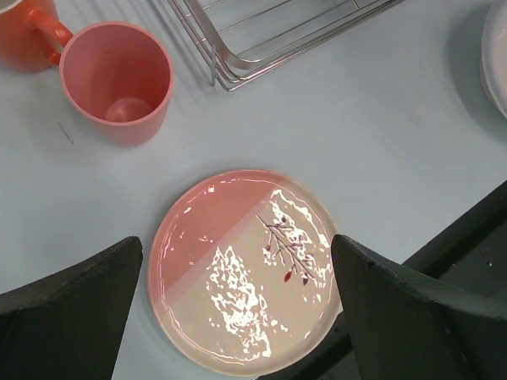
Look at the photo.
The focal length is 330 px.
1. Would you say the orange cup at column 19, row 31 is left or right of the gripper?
Left
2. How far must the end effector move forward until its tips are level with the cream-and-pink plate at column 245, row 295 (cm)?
6.2 cm
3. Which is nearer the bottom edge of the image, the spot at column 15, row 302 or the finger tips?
The spot at column 15, row 302
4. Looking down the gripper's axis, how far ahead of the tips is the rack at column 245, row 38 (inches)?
11.7 in
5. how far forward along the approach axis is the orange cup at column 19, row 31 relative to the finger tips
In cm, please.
17.5 cm
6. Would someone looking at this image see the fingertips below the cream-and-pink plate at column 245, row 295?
No
